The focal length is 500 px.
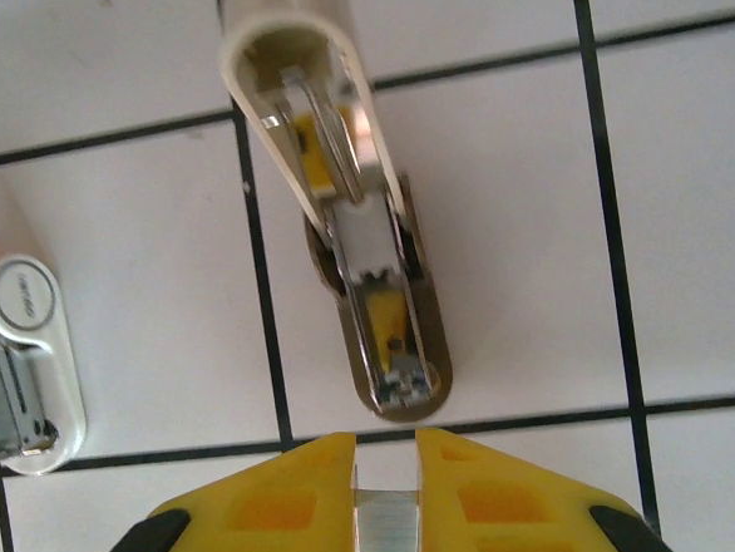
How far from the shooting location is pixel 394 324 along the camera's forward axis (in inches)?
4.86

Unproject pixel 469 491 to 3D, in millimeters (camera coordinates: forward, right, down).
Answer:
(68, 14, 30)

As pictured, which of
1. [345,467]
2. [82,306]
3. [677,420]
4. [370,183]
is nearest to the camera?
[345,467]

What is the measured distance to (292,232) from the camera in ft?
0.479

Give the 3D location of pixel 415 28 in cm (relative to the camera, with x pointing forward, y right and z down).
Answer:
(13.9, 1.4, -7.0)

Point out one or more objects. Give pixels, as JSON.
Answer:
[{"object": "staple strip", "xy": [388, 527]}]

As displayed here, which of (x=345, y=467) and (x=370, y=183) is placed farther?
(x=370, y=183)

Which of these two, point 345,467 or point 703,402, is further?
point 703,402

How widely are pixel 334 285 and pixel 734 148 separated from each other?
11.1cm

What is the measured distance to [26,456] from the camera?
152mm

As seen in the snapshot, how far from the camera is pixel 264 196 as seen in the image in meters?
0.147

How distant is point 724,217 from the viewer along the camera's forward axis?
0.423 feet

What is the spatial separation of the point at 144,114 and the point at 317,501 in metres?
0.132

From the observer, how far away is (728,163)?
0.421ft

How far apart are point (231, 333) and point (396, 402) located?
5.6cm

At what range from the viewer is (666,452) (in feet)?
0.437

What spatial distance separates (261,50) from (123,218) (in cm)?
9.9

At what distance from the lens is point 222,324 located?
150mm
